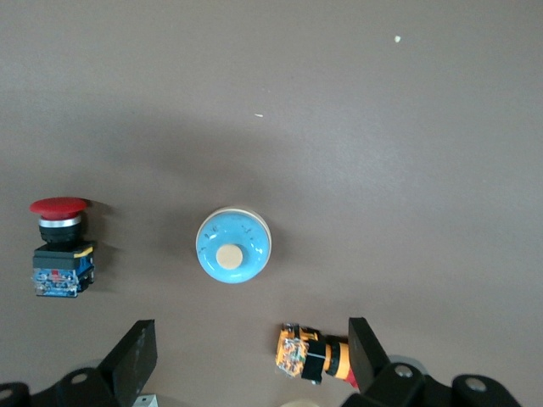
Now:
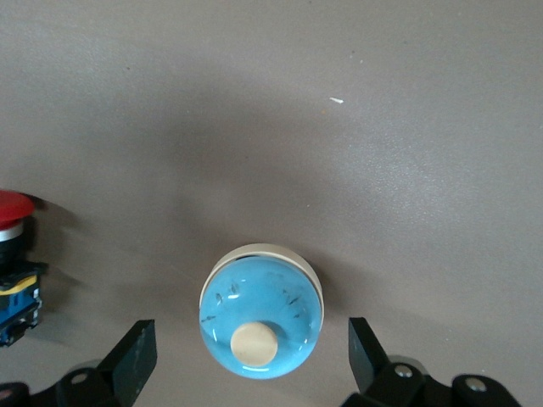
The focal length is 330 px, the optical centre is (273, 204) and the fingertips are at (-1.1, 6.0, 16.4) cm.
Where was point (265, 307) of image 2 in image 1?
[232, 236]
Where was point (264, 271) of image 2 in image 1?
[229, 217]
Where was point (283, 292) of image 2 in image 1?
[242, 226]
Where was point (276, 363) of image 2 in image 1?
[244, 267]
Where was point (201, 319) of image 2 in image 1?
[198, 252]
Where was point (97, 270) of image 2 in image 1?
[129, 239]
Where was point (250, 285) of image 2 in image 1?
[223, 225]
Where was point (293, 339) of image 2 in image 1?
[252, 253]
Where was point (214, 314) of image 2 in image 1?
[205, 245]
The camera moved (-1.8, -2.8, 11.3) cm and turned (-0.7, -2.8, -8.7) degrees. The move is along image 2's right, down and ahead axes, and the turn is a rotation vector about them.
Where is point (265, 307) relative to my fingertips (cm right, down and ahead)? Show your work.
Same point in image 1: (232, 236)
Lens distortion: small
Without the rotation = (232, 236) rotated by (0.7, 2.8, 8.7) degrees = (244, 226)
Disparity in y = 226 − 307 = -81 px
Pixels from centre = 226 − 204 = 22 px
Depth = (focal length × move down − pixels from centre × move ahead) ÷ disparity = (330 × (-2.8) − 22 × 11.3) ÷ (-81) = (-924 − 248.6) ÷ (-81) = -1172.6 ÷ (-81) = 14.5 cm
Right of the camera = (x − centre x) × depth ÷ focal length = (265 − 273) × 14.5 ÷ 330 = -0.4 cm
Down from the camera = (y − centre y) × depth ÷ focal length = (307 − 204) × 14.5 ÷ 330 = 4.5 cm
From the fingertips = (right, down, depth) − fingertips = (-0.4, 4.5, 14.5) − (-1.1, 6.0, 16.4) = (0.7, -1.5, -1.9) cm
If I closed now, would that point be between the fingertips? maybe
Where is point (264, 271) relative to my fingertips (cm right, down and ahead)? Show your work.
Same point in image 1: (229, 217)
Lens distortion: small
Without the rotation = (229, 217) rotated by (0.7, 2.8, 8.7) degrees = (244, 207)
Disparity in y = 207 − 271 = -64 px
Pixels from centre = 207 − 204 = 3 px
Depth = (focal length × move down − pixels from centre × move ahead) ÷ disparity = (330 × (-2.8) − 3 × 11.3) ÷ (-64) = (-924 − 33.9) ÷ (-64) = -957.9 ÷ (-64) = 15.0 cm
Right of the camera = (x − centre x) × depth ÷ focal length = (264 − 273) × 15.0 ÷ 330 = -0.4 cm
Down from the camera = (y − centre y) × depth ÷ focal length = (271 − 204) × 15.0 ÷ 330 = 3.0 cm
From the fingertips = (right, down, depth) − fingertips = (-0.4, 3.0, 15.0) − (-1.1, 6.0, 16.4) = (0.7, -3.0, -1.4) cm
If I closed now, would that point be between the fingertips? no
